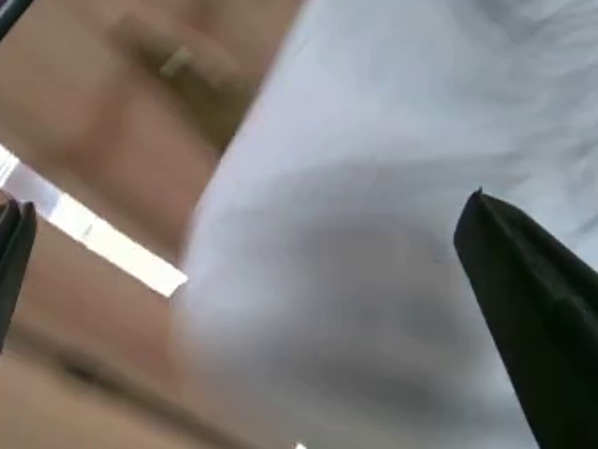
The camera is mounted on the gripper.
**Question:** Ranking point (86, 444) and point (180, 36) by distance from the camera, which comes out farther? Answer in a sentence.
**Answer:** I think point (86, 444).

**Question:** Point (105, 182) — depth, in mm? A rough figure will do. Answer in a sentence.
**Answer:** It's 805 mm away.

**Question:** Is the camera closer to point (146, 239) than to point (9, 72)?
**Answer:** No.

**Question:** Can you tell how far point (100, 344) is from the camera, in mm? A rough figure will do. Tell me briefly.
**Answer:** 882 mm or so.

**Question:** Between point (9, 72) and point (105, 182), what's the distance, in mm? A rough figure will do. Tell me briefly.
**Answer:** Roughly 203 mm.

